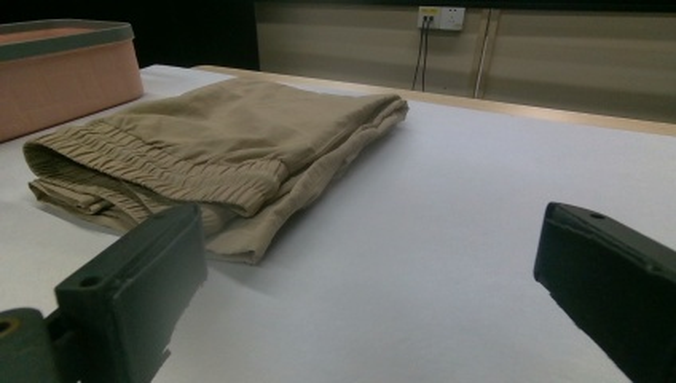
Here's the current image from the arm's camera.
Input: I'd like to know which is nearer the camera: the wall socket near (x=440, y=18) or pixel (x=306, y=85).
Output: pixel (x=306, y=85)
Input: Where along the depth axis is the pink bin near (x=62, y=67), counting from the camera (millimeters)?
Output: 377 millimetres
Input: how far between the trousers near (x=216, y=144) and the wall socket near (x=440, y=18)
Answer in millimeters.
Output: 1320 millimetres
